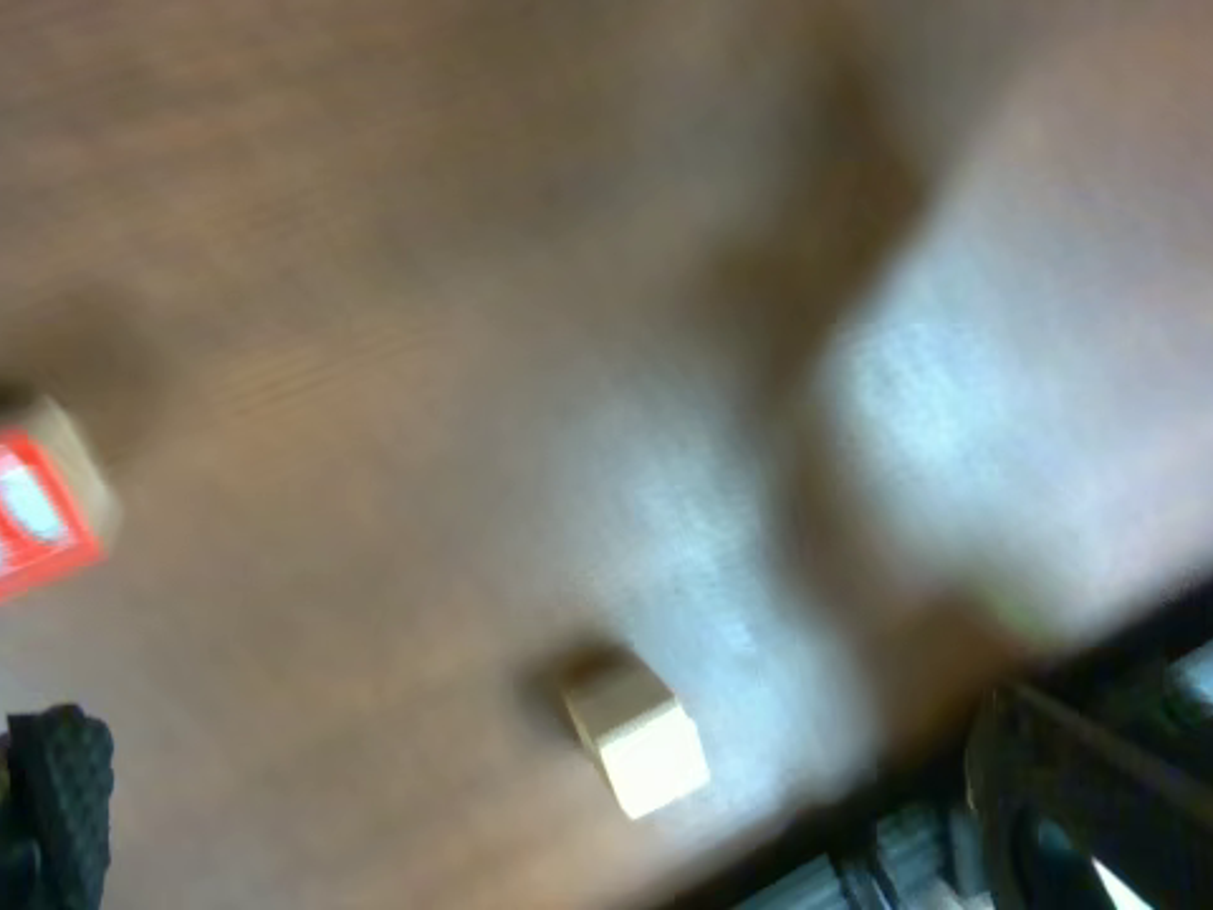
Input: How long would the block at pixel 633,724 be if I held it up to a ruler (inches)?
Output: around 1.8 inches
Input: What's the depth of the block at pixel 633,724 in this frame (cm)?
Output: I'd estimate 25.7 centimetres.
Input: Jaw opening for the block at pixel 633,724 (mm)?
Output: My estimate is 32 millimetres.
